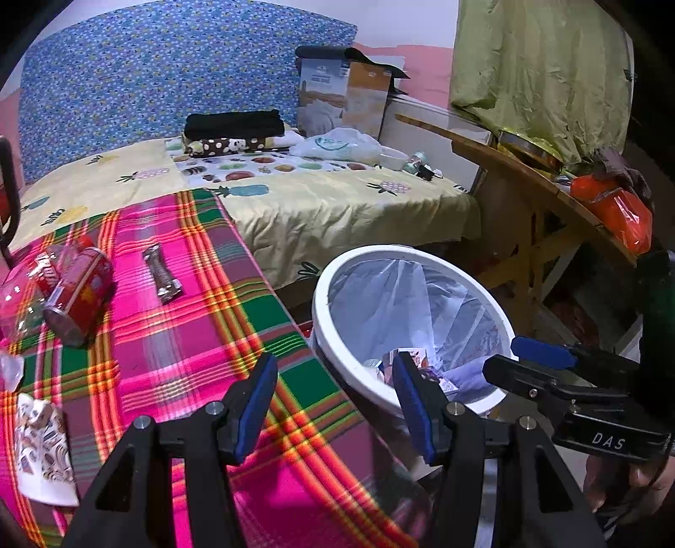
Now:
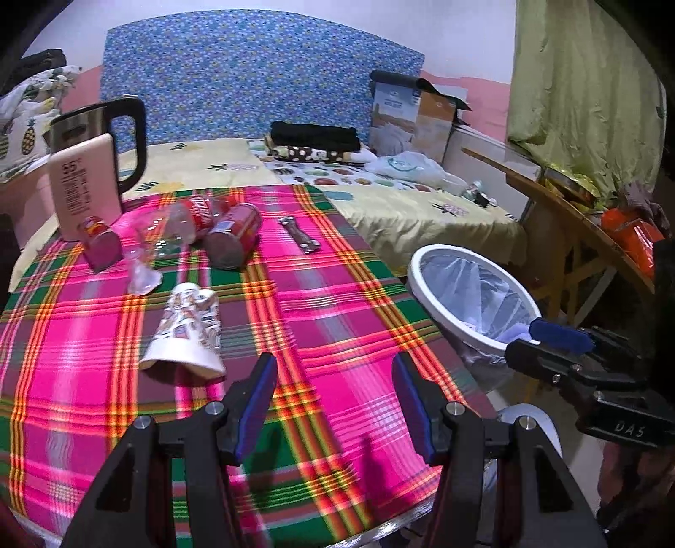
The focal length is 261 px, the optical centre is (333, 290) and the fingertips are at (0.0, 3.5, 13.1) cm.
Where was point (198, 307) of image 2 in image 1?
[34, 427]
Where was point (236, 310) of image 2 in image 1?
[83, 411]
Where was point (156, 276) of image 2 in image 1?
[20, 365]
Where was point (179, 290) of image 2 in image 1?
[19, 404]
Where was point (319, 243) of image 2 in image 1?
[182, 284]
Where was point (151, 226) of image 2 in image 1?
[10, 295]
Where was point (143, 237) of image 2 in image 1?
[8, 311]
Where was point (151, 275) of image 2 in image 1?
[16, 364]
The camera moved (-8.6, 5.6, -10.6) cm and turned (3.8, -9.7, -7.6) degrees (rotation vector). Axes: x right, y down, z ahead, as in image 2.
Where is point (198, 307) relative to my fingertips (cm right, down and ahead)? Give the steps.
Match in image 1: (34, 427)
Lens distortion: too large to triangulate
Depth ≈ 19.1 cm
Right of the camera ≈ -11.0 cm
Down from the camera ≈ 1.3 cm
From the fingertips = (right, down, depth) − fingertips = (-11.0, 1.3, 19.1) − (0.0, 3.5, 13.1) = (-11.0, -2.2, 6.0) cm
Would the fingertips close on that exact spot? no
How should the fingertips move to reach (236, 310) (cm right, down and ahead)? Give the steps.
Match in image 1: (83, 411)
Lens distortion: too large to triangulate
Depth ≈ 23.9 cm
Right of the camera ≈ -9.4 cm
Down from the camera ≈ 1.9 cm
From the fingertips = (right, down, depth) − fingertips = (-9.4, 1.9, 23.9) − (0.0, 3.5, 13.1) = (-9.4, -1.6, 10.8) cm
Would the fingertips close on that exact spot? no
